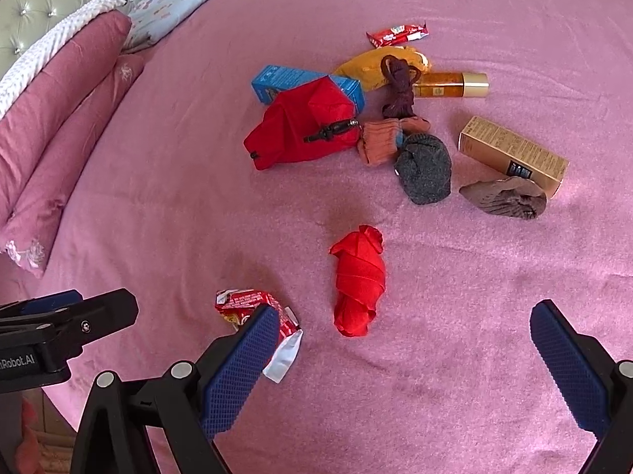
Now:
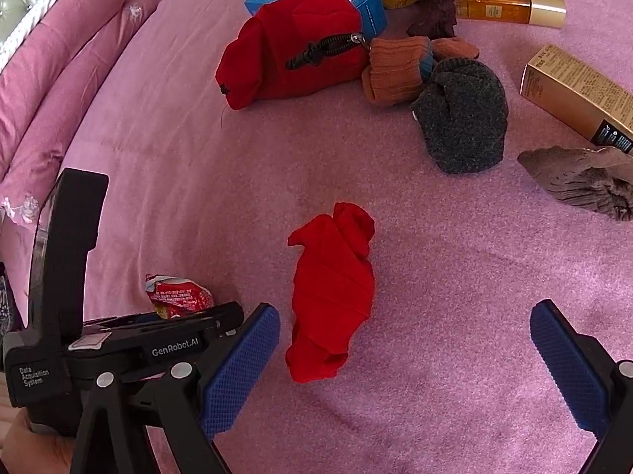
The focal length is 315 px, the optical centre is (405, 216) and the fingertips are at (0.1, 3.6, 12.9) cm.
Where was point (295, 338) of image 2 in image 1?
[339, 313]
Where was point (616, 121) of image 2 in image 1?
[518, 160]
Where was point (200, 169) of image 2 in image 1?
[236, 215]
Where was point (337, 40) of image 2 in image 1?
[341, 124]
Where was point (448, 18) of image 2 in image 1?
[409, 101]
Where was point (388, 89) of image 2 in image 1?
[377, 156]
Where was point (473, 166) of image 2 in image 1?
[433, 199]
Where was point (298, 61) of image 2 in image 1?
[314, 138]
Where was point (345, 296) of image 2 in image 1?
[374, 279]
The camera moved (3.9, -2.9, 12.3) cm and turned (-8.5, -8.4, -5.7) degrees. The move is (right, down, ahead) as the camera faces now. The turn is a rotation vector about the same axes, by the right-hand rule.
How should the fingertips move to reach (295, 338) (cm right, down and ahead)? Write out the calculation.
In image 1: (339, 313)
Lens distortion: too large to triangulate
Estimated depth ≈ 14.1 cm
Right of the camera ≈ -5.5 cm
Down from the camera ≈ 6.0 cm
Offset = (right, down, depth) − fingertips = (-5.5, 6.0, 14.1) − (0.1, 3.6, 12.9) = (-5.6, 2.4, 1.2) cm
Between the fingers? no
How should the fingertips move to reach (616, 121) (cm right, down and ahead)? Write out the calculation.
In image 1: (518, 160)
Lens distortion: too large to triangulate
Estimated depth ≈ 15.7 cm
Right of the camera ≈ 13.2 cm
Down from the camera ≈ -6.0 cm
Offset = (right, down, depth) − fingertips = (13.2, -6.0, 15.7) − (0.1, 3.6, 12.9) = (13.1, -9.6, 2.8) cm
Between the fingers? no
